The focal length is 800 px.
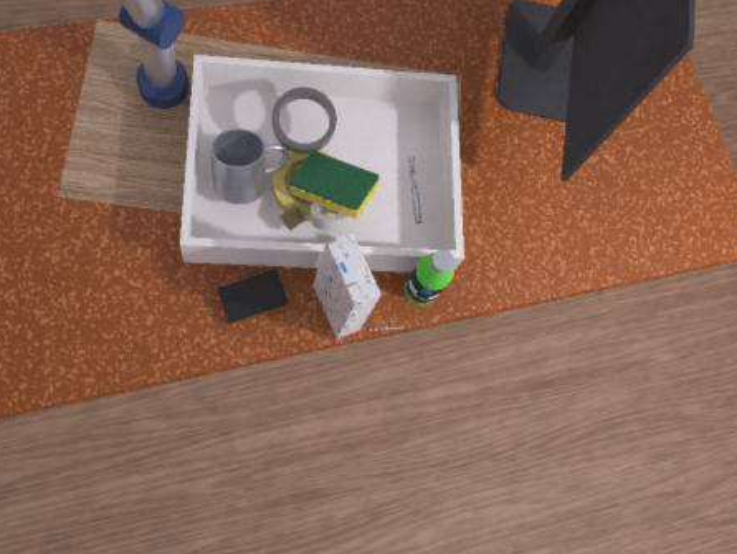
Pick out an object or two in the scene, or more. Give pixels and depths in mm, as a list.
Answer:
- box (253,296): 1141 mm
- monitor (610,10): 1095 mm

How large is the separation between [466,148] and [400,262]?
0.252 metres

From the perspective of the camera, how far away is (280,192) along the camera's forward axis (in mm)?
1189

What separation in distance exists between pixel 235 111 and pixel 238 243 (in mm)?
255

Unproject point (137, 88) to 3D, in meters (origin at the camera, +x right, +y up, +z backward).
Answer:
(-0.358, 0.293, -1.233)

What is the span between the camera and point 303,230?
120.2 centimetres

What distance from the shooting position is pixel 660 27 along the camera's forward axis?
0.914 metres

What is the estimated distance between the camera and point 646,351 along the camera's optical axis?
2.195 metres

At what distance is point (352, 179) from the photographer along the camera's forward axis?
1158mm

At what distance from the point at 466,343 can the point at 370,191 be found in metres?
1.047

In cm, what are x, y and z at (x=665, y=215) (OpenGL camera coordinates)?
(48.4, 10.0, -131.1)

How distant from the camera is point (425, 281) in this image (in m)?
1.105

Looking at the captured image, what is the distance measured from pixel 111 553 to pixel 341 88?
122.7 centimetres

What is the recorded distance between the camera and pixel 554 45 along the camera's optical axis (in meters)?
1.276

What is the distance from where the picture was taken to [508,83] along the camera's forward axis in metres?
1.328
